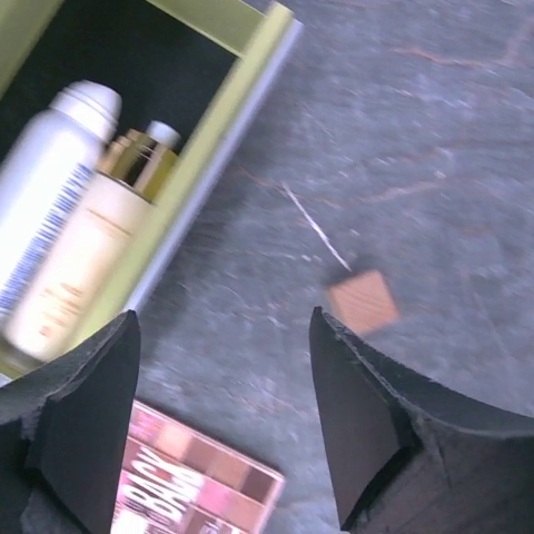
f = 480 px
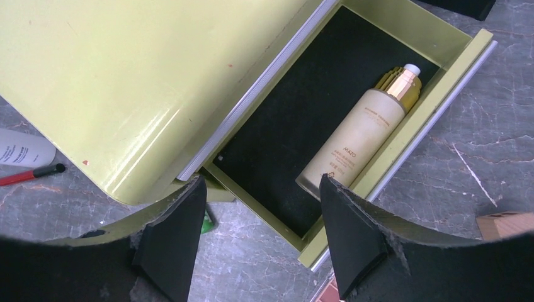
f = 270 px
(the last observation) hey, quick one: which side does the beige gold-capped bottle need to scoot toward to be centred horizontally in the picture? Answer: left
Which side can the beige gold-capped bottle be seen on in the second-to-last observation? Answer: left
